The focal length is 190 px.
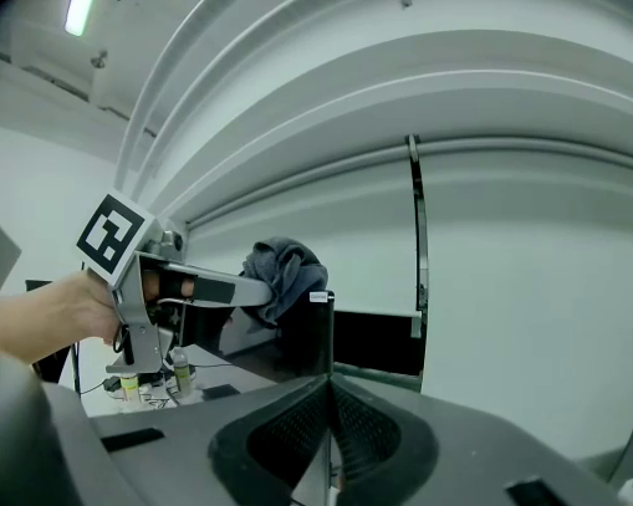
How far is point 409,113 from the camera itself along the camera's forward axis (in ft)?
1.64

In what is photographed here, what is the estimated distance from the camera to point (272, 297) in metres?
0.19

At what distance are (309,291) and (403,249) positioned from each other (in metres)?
0.45

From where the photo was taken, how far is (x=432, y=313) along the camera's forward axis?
0.46m

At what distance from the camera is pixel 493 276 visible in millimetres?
391

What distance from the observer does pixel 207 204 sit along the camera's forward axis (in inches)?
47.78

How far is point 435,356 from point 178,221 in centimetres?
194.6

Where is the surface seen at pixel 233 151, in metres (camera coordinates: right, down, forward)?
(-0.469, -0.580, 0.986)

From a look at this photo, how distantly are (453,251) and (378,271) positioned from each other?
9.32 inches

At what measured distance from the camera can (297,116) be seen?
2.497 ft

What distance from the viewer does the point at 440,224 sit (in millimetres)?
509

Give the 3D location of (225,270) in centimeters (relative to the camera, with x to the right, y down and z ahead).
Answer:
(-53.8, 9.3, 106.7)

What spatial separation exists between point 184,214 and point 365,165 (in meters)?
1.40

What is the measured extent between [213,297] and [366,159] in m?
0.72

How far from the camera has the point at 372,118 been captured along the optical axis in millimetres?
552

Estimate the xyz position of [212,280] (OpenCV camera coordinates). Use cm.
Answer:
(-9.1, 2.2, 15.3)

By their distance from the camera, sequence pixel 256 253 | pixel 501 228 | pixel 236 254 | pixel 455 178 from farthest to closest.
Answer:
pixel 236 254 > pixel 455 178 > pixel 501 228 > pixel 256 253

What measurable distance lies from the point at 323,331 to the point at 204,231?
58.59 inches

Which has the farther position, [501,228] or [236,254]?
[236,254]

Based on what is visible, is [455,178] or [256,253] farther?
[455,178]

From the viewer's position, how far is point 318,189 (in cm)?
80.9

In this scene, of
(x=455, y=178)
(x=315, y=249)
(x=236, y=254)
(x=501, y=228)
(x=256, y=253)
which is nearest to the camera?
(x=256, y=253)

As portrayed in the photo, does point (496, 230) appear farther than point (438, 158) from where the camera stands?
No
